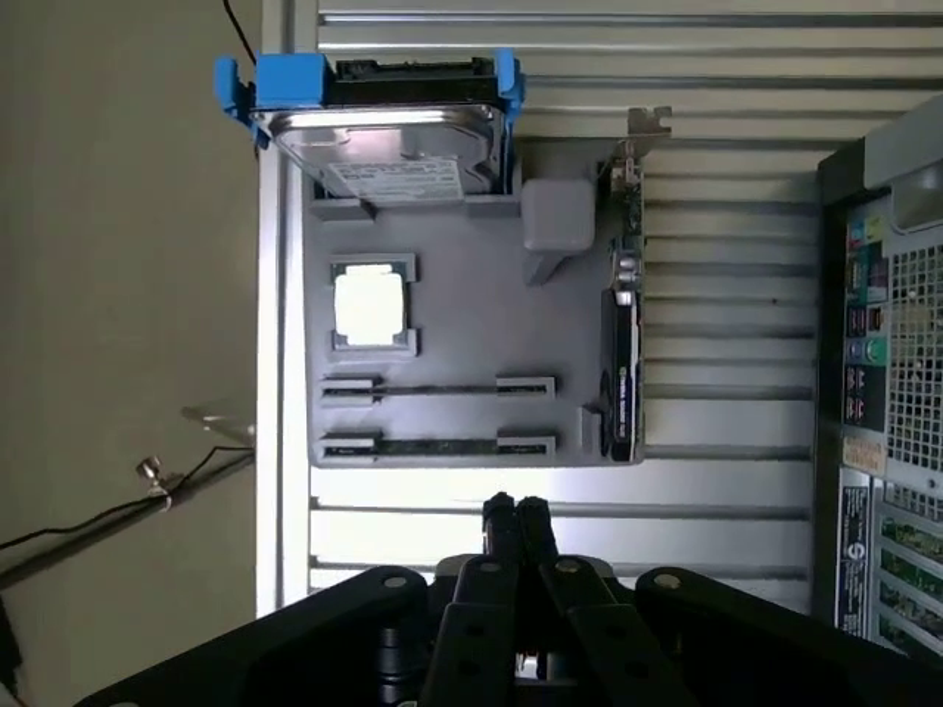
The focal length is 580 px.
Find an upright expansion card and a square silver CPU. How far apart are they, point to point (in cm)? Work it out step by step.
Upright expansion card: pixel (621, 339), depth ≈ 29.5 cm
Square silver CPU: pixel (372, 304), depth ≈ 35.8 cm
Offset across the image ≈ 13.9 cm
Depth offset = 35.8 - 29.5 = 6.3 cm
Total distance = sqrt(offset across the image^2 + depth offset^2) = sqrt(13.9^2 + 6.3^2) = 15.3 cm
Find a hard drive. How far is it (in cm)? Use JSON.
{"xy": [385, 134], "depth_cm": 24.0}
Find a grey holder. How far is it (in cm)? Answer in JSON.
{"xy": [441, 339], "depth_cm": 37.0}
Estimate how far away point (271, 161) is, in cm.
37.9
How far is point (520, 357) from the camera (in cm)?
36.7
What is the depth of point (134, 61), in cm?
124.8
